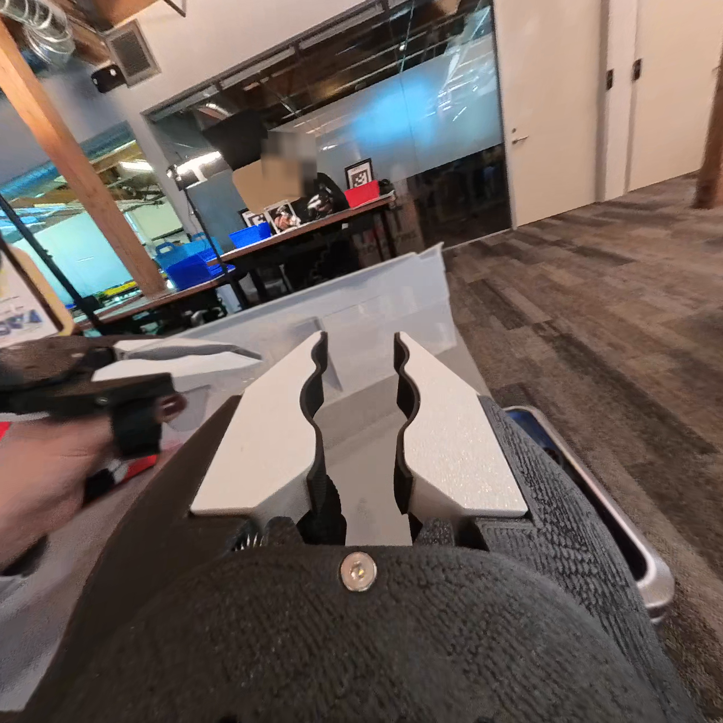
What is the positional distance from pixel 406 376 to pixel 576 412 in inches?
51.79

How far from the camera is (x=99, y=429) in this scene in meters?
0.184

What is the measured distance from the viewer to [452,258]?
11.477 feet

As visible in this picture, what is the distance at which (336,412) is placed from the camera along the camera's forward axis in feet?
1.248

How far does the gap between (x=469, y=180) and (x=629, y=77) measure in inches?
63.35

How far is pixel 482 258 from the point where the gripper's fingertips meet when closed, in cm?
335.2

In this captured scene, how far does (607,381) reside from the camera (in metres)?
1.218

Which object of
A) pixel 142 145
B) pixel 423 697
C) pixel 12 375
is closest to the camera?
pixel 423 697

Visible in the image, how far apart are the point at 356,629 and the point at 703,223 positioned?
339.5 cm

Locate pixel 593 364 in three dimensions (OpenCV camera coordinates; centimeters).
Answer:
(101.2, 1.4, 132.2)

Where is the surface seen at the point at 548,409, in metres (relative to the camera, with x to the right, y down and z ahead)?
(0.735, 0.188, 1.196)

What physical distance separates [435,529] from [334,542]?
0.201 meters

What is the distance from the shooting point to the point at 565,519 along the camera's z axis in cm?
6.1

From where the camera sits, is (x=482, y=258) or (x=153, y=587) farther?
(x=482, y=258)

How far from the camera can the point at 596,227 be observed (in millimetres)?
2819

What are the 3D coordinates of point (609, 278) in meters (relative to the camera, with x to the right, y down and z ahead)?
(1.575, -0.525, 1.927)

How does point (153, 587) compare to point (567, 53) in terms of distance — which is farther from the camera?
point (567, 53)

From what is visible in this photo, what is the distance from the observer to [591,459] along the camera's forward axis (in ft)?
3.176

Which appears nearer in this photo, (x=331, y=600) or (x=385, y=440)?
(x=331, y=600)

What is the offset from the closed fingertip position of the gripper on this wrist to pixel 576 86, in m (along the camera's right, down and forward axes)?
(2.167, -2.765, 2.907)

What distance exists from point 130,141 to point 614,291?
16.402 feet

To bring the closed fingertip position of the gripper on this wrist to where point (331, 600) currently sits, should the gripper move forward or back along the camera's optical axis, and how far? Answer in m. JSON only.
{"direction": "back", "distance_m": 0.106}

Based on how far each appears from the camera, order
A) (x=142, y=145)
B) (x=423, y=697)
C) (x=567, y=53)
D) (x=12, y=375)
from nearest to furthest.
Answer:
(x=423, y=697)
(x=12, y=375)
(x=567, y=53)
(x=142, y=145)

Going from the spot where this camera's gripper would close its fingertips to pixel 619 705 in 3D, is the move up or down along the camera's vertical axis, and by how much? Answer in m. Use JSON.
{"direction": "down", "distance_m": 0.056}

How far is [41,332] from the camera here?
26.70 inches

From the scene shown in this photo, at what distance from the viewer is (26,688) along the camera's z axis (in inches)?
8.42

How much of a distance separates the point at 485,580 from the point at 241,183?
2.023 m
